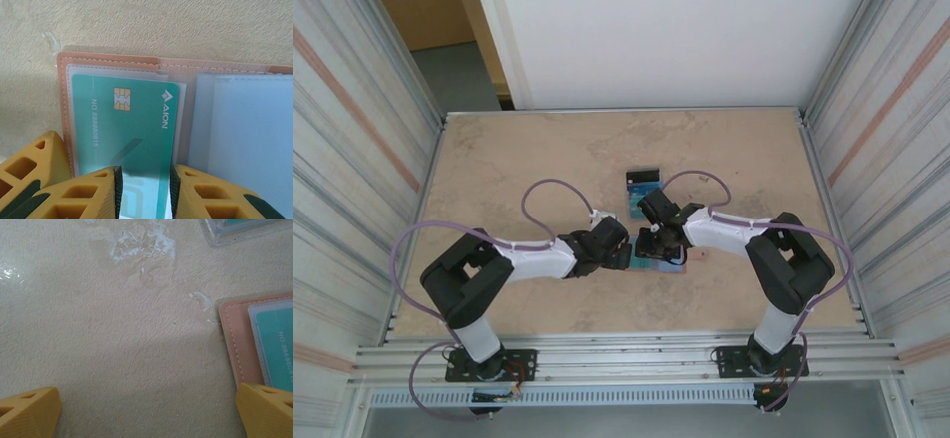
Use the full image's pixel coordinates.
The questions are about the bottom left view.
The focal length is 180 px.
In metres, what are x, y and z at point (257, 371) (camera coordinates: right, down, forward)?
(0.065, 0.026, 0.102)

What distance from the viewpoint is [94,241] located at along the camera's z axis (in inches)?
4.45

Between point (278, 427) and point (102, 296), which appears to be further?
point (102, 296)

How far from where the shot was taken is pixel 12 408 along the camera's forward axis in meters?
0.070

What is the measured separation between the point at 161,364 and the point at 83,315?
0.054 meters

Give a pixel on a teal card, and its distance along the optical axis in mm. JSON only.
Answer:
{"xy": [277, 352], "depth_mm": 97}

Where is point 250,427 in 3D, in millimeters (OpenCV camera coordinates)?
(50, 47, 82)

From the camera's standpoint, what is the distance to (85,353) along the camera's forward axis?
102 millimetres

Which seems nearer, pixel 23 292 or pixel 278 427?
pixel 278 427

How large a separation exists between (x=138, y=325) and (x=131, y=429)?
57 millimetres

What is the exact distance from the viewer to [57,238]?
0.113 metres

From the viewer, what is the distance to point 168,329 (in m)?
0.105

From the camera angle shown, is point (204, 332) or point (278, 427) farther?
point (204, 332)

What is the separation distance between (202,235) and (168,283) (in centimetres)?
4.0

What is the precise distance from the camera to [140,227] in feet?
0.377

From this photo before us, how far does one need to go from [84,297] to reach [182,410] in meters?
0.087

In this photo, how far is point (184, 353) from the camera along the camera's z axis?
10.3 centimetres

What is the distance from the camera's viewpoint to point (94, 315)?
10.6cm
